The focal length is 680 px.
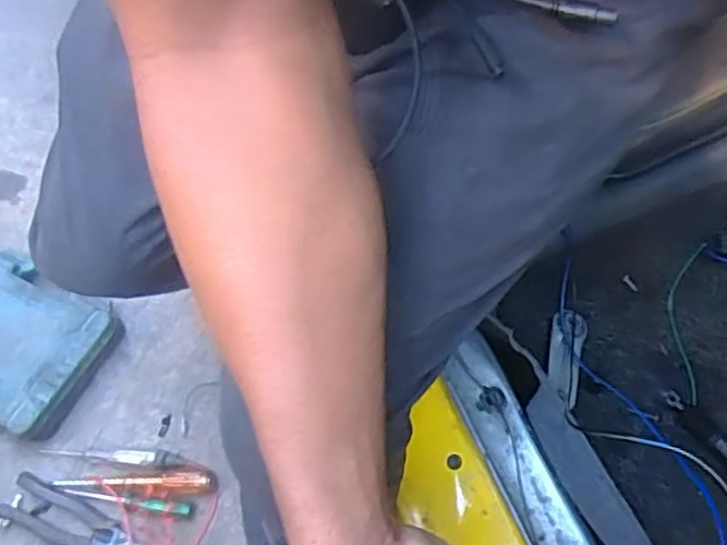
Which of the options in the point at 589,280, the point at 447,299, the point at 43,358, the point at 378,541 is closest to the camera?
the point at 378,541

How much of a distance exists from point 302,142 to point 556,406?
1.121 ft

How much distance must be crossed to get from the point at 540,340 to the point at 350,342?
0.387 metres

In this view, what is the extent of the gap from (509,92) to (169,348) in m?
0.685

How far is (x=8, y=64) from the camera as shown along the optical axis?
1.158 meters

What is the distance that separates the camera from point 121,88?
50.2cm

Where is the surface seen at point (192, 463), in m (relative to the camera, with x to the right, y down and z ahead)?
(-0.197, 0.227, 0.847)

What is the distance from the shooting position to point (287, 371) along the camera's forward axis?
0.932ft

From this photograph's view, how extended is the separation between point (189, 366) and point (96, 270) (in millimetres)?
370

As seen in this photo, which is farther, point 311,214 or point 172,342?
point 172,342

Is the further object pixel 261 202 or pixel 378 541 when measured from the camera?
pixel 378 541

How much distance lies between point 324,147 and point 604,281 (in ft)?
1.491

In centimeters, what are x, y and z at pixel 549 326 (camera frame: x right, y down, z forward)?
(18.1, 5.2, 63.7)

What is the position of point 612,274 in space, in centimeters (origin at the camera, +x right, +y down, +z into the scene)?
(24.8, 0.2, 65.0)

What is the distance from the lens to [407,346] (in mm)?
352

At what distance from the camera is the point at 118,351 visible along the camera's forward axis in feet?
3.044

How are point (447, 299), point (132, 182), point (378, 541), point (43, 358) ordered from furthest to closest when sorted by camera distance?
point (43, 358) → point (132, 182) → point (447, 299) → point (378, 541)

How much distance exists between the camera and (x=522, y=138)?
35.0 cm

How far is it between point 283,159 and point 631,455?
469 millimetres

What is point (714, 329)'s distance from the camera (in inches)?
23.84

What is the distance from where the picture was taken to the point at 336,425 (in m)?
0.294

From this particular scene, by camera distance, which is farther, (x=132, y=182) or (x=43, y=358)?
(x=43, y=358)

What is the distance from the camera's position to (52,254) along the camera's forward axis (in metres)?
0.560
